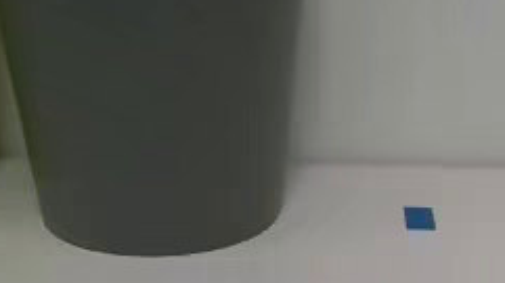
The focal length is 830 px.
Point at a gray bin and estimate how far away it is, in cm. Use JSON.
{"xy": [149, 19], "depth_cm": 41.2}
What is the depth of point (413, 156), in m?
0.635
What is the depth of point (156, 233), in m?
0.475
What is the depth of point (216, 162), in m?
0.464
